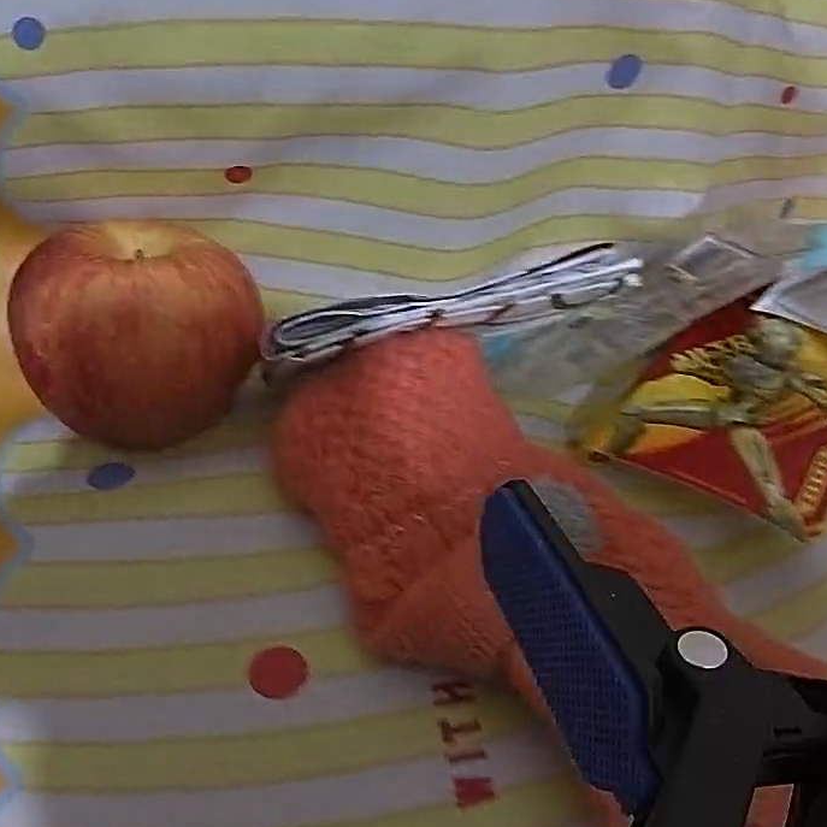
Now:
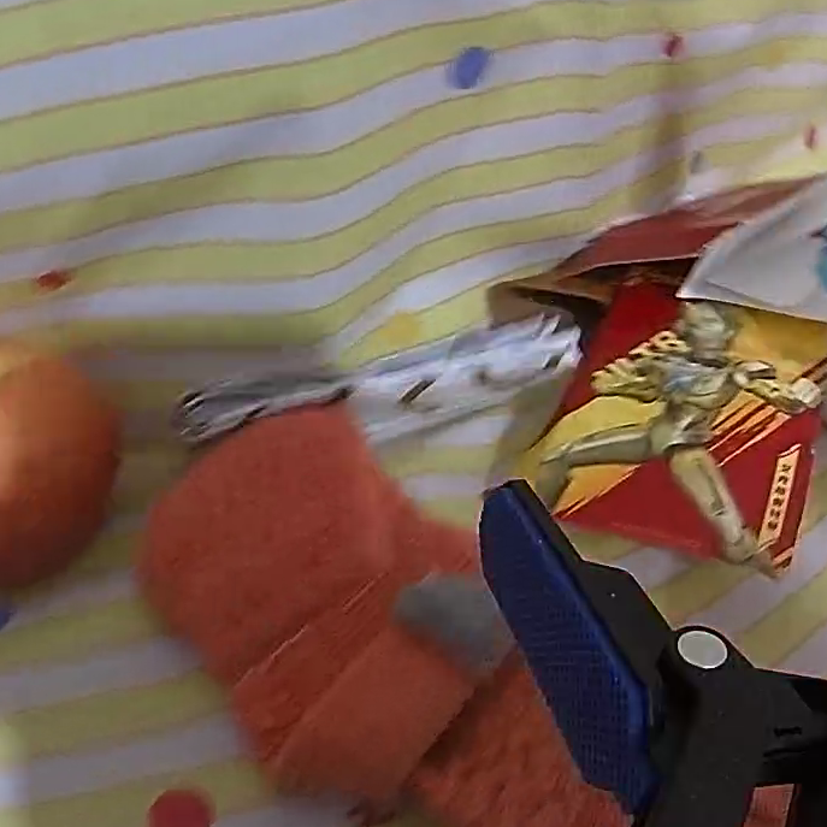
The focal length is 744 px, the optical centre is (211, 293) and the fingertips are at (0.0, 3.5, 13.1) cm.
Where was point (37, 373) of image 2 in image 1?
[204, 255]
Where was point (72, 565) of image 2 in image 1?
[207, 432]
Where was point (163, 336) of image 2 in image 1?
[319, 247]
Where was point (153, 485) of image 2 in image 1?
[292, 375]
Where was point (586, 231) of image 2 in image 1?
[686, 240]
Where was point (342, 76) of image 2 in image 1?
[525, 51]
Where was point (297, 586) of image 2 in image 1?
[405, 488]
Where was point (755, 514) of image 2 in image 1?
[795, 488]
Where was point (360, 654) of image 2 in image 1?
[452, 555]
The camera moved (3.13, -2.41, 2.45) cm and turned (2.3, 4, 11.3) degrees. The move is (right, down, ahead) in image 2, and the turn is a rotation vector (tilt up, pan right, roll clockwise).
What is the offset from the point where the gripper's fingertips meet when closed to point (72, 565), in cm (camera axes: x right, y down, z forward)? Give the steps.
In image 1: (207, 432)
Lens distortion: too large to triangulate
Depth ≈ 20.7 cm
Right of the camera ≈ -4.1 cm
Down from the camera ≈ 8.0 cm
From the fingertips = (right, down, depth) - fingertips = (-4.1, 8.0, 20.7) - (0.0, 3.5, 13.1) = (-4.1, 4.5, 7.6) cm
Between the fingers? no
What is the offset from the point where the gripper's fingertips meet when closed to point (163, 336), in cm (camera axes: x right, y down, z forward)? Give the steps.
In image 1: (319, 247)
Lens distortion: small
Corrected for the turn = (319, 247) rotated by (-2.3, -4, -11.3) degrees = (259, 262)
Parallax in x = 259 - 163 = 96 px
Pixels from centre = 259 - 211 = 48 px
Depth = (focal length × move right - pixels from centre × move ahead) / parallax = (744 × 3.13 - 48 × 2.45) / 96 = (2328.72 - 117.6) / 96 = 2211.12 / 96 = 23.0 cm
Right of the camera = (x - centre x) × depth / focal length = (163 - 211) × 23.0 / 744 = -1.5 cm
Down from the camera = (y - centre y) × depth / focal length = (336 - 293) × 23.0 / 744 = 1.3 cm
From the fingertips = (right, down, depth) - fingertips = (-1.5, 1.3, 23.0) - (0.0, 3.5, 13.1) = (-1.5, -2.2, 9.9) cm
Between the fingers? no
